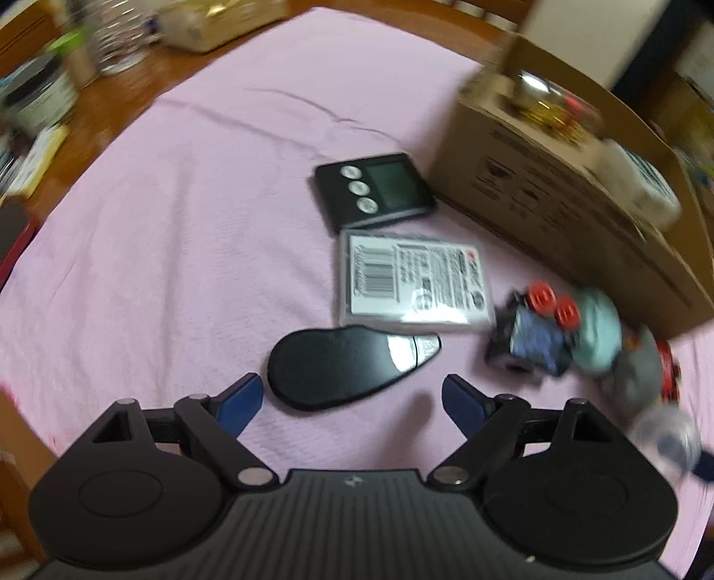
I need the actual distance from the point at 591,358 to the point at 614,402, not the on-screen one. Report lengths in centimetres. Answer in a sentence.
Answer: The straight-line distance between the point at 591,358 and the point at 614,402 is 3.7 centimeters.
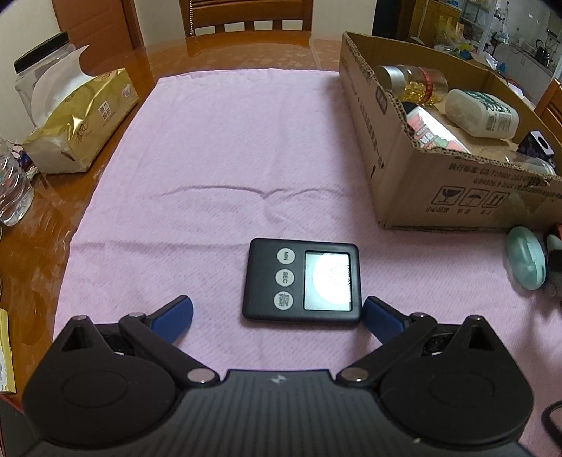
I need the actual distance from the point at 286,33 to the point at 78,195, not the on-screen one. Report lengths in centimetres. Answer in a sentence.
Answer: The straight-line distance between the point at 286,33 and the point at 78,195 is 48.4 centimeters.
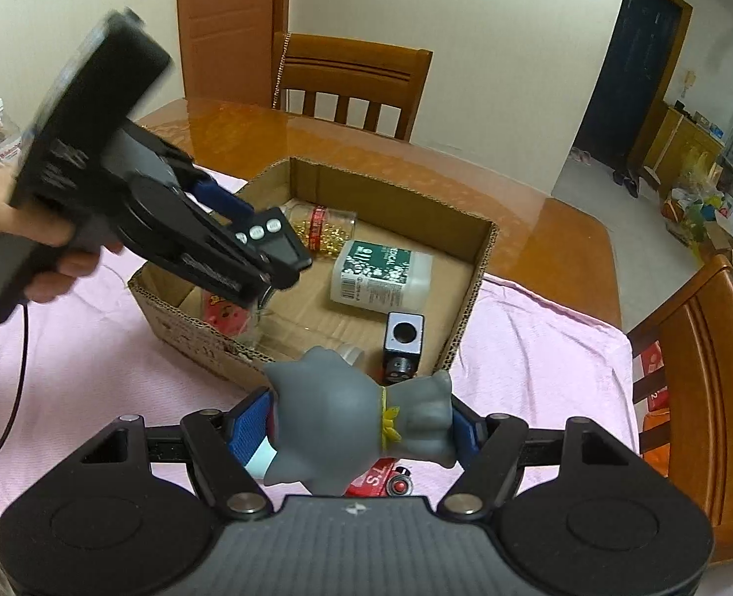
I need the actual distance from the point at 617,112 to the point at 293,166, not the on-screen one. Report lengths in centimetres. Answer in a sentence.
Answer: The straight-line distance between the point at 617,112 and the point at 293,166 is 375.8 centimeters.
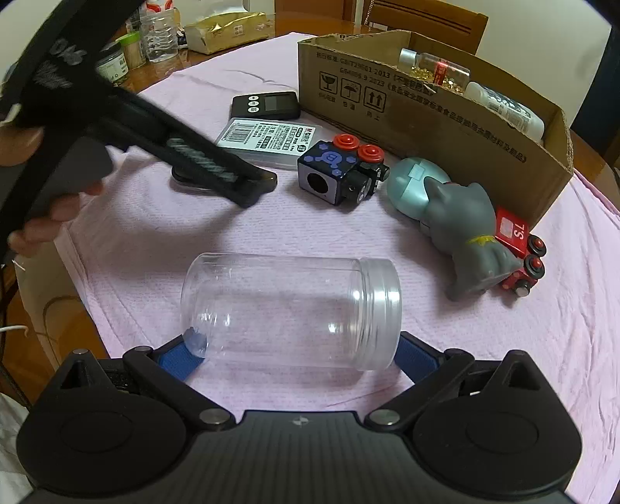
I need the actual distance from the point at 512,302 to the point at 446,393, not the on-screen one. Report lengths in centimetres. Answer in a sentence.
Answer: The straight-line distance between the point at 512,302 and the point at 446,393 is 14.7 centimeters.
